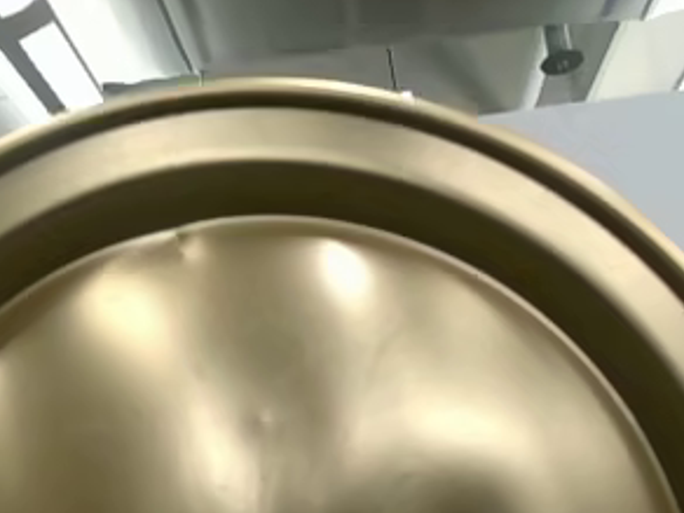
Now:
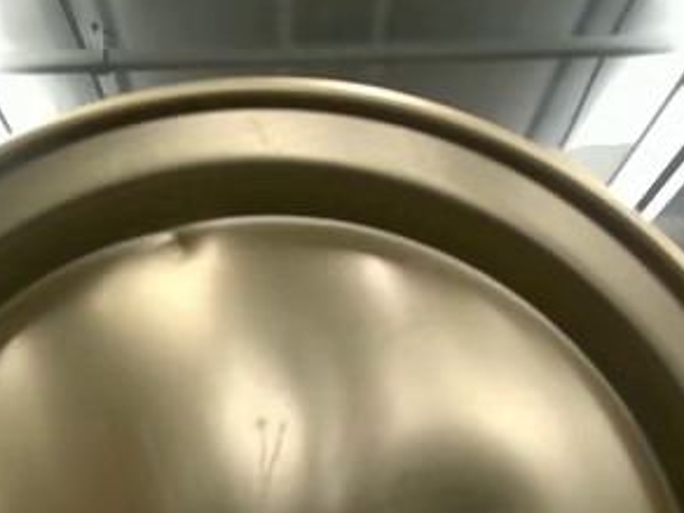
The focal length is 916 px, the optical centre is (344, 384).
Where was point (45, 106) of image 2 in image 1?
[105, 17]
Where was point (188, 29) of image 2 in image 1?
out of view
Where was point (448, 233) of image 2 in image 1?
moved
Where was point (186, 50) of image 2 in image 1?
out of view
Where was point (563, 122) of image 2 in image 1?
out of view
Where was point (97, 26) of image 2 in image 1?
out of view
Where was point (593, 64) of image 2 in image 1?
out of view
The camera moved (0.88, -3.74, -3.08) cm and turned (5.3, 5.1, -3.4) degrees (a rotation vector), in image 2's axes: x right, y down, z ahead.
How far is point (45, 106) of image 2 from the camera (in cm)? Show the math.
Match in image 1: (105, 17)
Lens distortion: small
With the camera's turn undone = (105, 17) rotated by (-5.3, -5.1, 3.4) degrees = (45, 88)
Disparity in y = 88 − 106 = -18 px
Pixels from centre = 88 − 384 = -296 px
Depth = (focal length × move down − pixels from centre × move ahead) / disparity = (916 × (-3.74) − (-296) × (-3.08)) / (-18) = (-3425.84 − 911.68) / (-18) = -4337.52 / (-18) = 241.0 cm
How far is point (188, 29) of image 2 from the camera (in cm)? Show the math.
Match in image 1: out of view, so can't triangulate
Depth ≈ 218.0 cm
